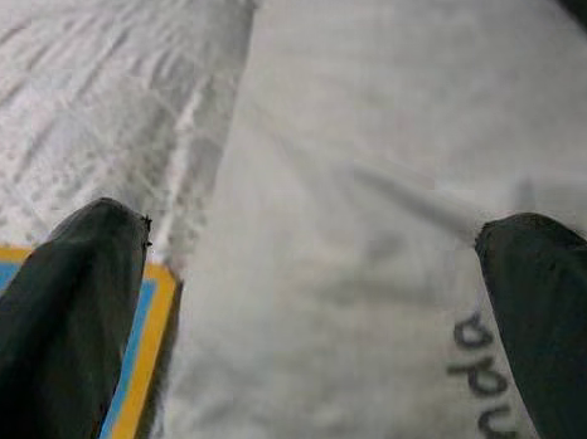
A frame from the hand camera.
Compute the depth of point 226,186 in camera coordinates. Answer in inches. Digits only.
12.5

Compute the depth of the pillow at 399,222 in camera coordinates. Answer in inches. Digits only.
9.0

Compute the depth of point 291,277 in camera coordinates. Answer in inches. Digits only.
9.2

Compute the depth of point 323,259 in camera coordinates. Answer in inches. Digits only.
9.1

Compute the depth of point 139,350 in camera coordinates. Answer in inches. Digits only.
12.6

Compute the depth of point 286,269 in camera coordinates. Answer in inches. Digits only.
9.3

